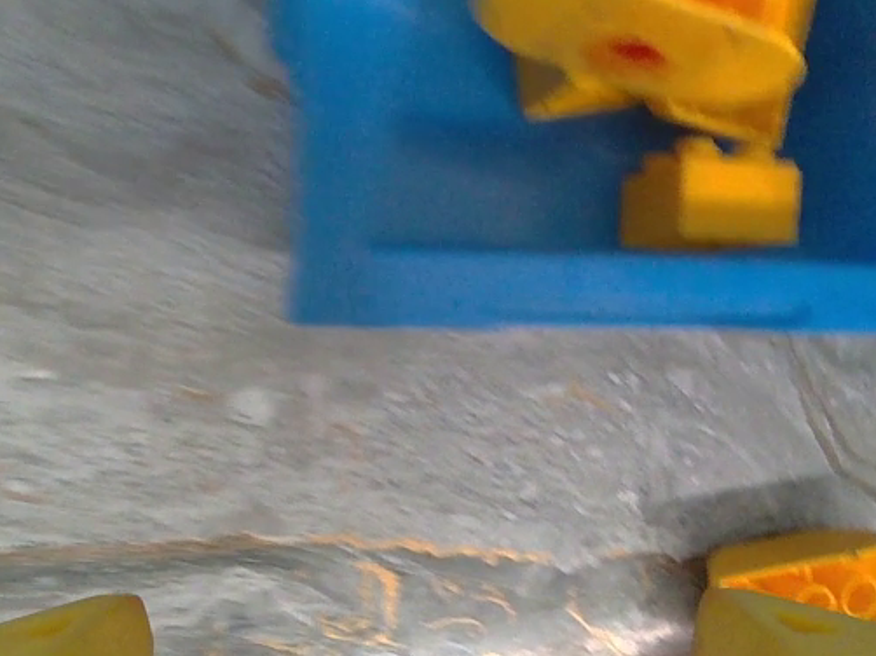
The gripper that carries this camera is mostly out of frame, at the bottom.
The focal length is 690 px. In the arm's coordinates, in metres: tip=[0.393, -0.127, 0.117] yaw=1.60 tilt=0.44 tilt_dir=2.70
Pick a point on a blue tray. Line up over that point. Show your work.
Blue tray: pixel (454, 211)
Where the gripper would land: (347, 481)
Offset right in the picture: about 0.029 m
Offset up in the picture: about 0.073 m
Picture right, in the arm's axes = (cos(yaw), sin(yaw)) = (cos(1.60), sin(1.60)) = (-0.029, 1.000)
Picture up, in the arm's axes = (-sin(yaw), cos(yaw)) = (-1.000, -0.029)
Move = offset right * picture right + offset up * picture up = 0.029 * (-0.029, 1.000) + 0.073 * (-1.000, -0.029) = (-0.074, 0.027) m
New position = tip + move = (0.393, -0.127) + (-0.074, 0.027) = (0.319, -0.100) m
Length of the move = sqrt((-0.074)^2 + 0.027^2) = 0.079 m
Already lined up (within 0.02 m)? 0.079 >= 0.02, so no
